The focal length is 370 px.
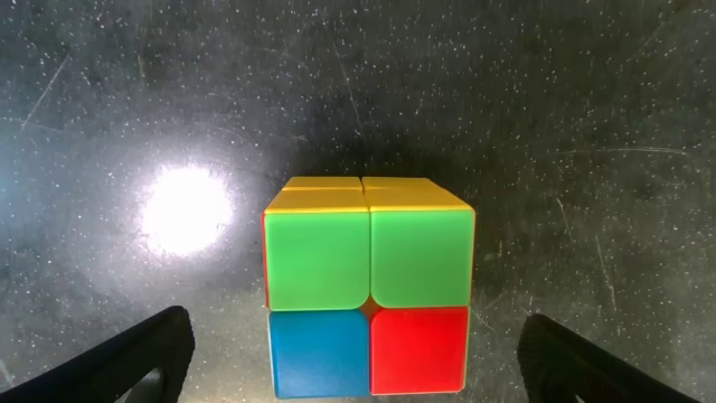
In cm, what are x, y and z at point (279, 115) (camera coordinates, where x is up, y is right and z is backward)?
(3.1, -2.7, -12.7)

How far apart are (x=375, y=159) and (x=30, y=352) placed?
0.501 feet

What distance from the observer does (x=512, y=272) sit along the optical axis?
0.143 metres

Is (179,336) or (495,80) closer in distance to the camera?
(179,336)

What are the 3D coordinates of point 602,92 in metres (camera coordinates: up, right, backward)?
(0.040, 0.088, -0.130)

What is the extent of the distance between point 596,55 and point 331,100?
0.308 feet

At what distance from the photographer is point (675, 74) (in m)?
0.129

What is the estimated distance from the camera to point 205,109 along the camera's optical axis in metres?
0.125

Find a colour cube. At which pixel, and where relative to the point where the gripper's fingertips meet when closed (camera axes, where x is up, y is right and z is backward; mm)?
[367,302], offset (7, 2, 10)

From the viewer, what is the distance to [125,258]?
0.445 feet

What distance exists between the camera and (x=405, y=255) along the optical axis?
0.281 ft

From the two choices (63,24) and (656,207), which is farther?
(656,207)

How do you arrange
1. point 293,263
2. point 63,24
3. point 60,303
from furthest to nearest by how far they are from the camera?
point 60,303
point 63,24
point 293,263

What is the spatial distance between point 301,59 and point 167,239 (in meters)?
0.081

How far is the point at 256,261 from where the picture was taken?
0.452 feet

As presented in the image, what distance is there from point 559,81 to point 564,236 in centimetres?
5.8

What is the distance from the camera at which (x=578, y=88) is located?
129mm

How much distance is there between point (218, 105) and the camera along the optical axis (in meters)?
0.125
